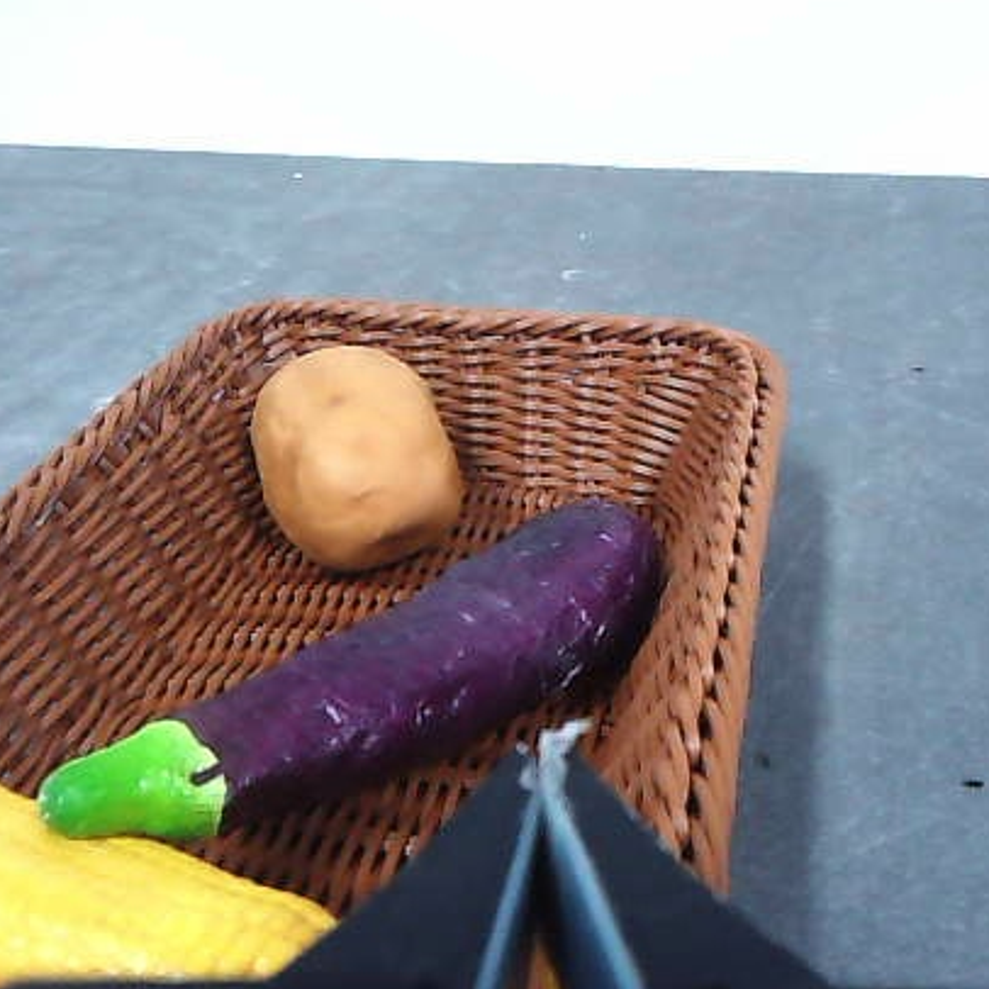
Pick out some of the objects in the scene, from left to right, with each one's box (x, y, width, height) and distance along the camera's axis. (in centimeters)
- purple eggplant: [39, 499, 624, 339], 27.2 cm
- brown round potato: [251, 346, 212, 224], 29.9 cm

